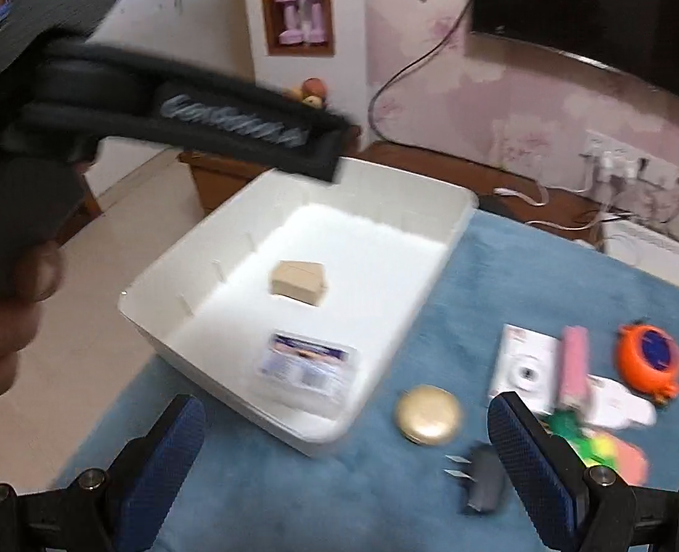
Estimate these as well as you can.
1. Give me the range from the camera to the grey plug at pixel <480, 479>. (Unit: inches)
The grey plug at pixel <480, 479> sits about 10in away.
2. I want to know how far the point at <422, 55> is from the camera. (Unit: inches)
The point at <422, 55> sits about 41in away.
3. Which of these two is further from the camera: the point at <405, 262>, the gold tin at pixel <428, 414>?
It would be the point at <405, 262>.
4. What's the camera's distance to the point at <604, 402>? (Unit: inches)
11in from the camera.
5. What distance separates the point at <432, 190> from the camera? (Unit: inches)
16in from the camera.
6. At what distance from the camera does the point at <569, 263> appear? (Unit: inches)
17in from the camera.
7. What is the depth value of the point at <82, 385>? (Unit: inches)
Somewhere near 42in.
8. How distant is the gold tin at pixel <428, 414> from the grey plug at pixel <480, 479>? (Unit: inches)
It comes to 3in.
